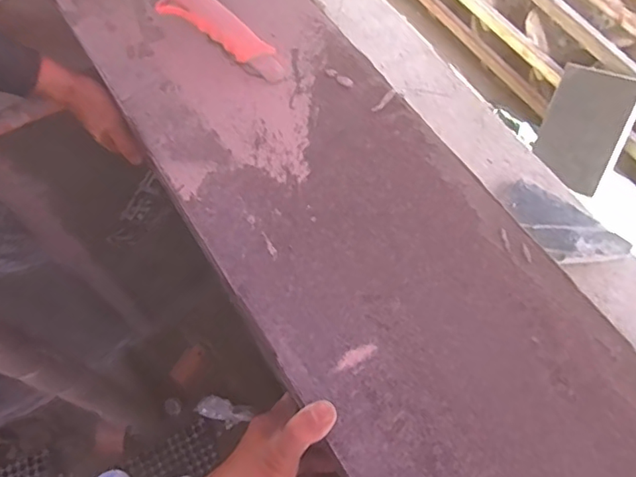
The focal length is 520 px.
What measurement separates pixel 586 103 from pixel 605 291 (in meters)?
1.06

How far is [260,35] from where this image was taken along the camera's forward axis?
0.52 meters

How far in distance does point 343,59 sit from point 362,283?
23.4 centimetres

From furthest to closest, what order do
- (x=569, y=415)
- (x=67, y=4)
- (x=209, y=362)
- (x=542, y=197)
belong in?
(x=209, y=362), (x=542, y=197), (x=67, y=4), (x=569, y=415)

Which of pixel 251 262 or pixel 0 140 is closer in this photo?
pixel 251 262

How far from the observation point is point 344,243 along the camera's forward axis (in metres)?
0.42

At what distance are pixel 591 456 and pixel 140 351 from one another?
1.30 metres

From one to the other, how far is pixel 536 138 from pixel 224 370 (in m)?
1.36

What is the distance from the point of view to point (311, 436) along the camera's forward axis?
352mm

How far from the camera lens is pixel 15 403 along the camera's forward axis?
1373 millimetres

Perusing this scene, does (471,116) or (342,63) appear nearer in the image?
(342,63)

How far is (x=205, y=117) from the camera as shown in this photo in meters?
0.48

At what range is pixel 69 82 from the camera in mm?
565

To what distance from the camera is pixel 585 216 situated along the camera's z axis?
933mm

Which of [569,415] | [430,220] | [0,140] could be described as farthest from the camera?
[0,140]

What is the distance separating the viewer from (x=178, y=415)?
57.13 inches

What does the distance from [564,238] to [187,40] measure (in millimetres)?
703

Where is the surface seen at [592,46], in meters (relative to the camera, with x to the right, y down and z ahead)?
(0.894, -0.624, 1.717)

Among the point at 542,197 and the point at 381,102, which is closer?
the point at 381,102

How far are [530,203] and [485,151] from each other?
136 millimetres

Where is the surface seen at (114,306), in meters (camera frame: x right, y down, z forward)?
(-0.463, 0.155, 1.171)

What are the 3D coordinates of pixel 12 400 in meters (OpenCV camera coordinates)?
(-0.810, 0.429, 1.354)

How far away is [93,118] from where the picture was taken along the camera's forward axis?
576 millimetres
